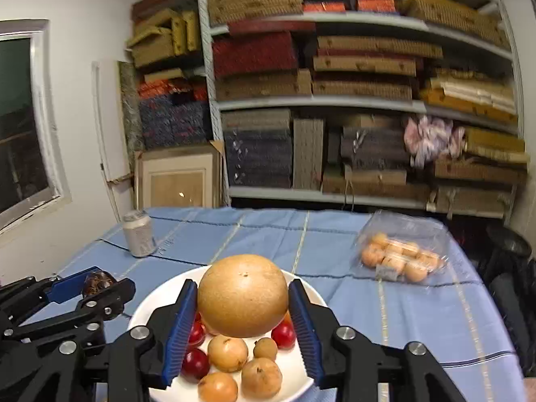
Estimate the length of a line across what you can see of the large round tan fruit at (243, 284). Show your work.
Actual span ≈ 4.2 cm
Edge pixels: (243, 254), (243, 338)
Apparent span = 338 - 254 = 84 px
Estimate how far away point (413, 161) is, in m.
0.997
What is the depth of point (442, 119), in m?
0.903
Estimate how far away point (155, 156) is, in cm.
150.9
